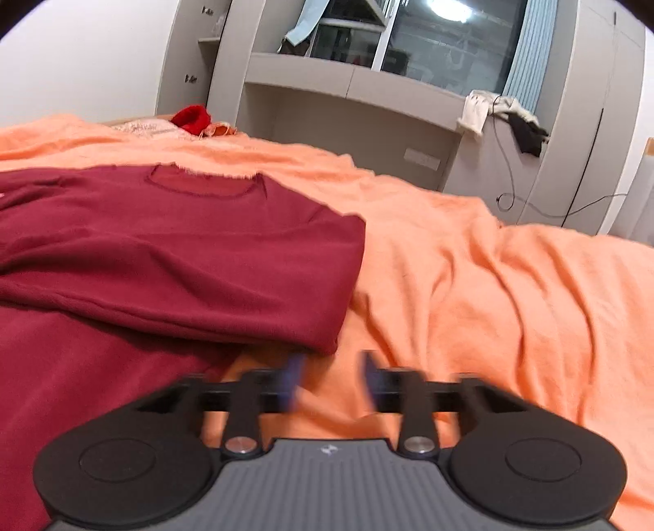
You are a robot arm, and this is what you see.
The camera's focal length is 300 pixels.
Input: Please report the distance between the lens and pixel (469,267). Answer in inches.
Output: 10.8 in.
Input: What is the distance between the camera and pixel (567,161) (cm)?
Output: 123.1 cm.
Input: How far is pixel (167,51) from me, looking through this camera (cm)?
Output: 136.0 cm.
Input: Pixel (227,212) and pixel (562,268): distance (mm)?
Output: 395 mm.
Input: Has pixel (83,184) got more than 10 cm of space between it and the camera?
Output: Yep.
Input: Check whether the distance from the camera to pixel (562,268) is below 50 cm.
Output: Yep.
